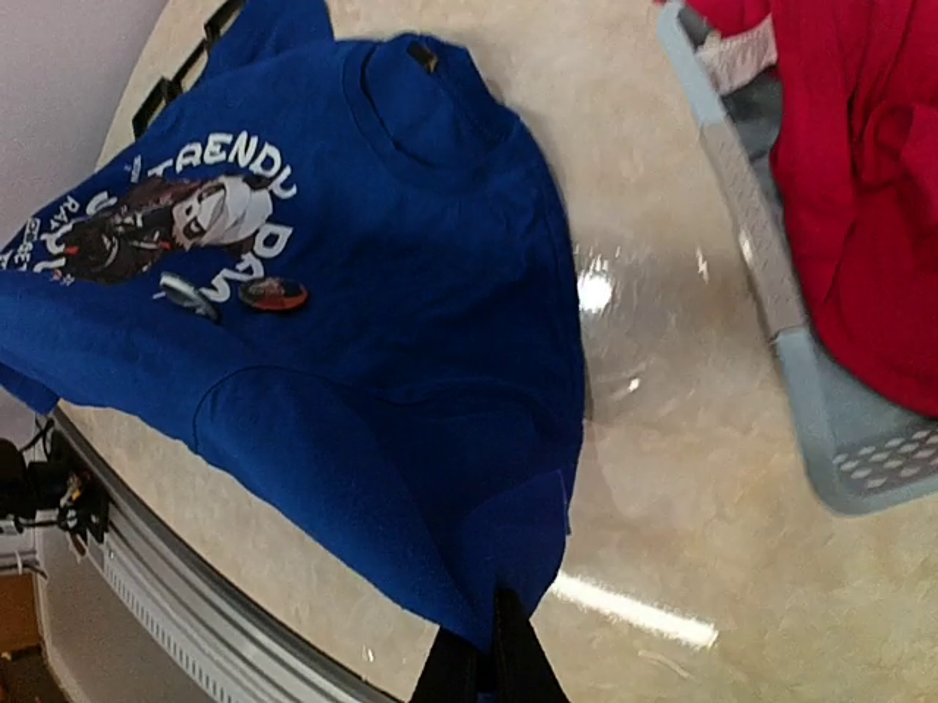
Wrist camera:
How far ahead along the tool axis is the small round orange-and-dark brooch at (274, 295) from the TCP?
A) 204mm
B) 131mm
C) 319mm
A
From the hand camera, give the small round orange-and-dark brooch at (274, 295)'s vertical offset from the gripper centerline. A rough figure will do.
up: 1mm
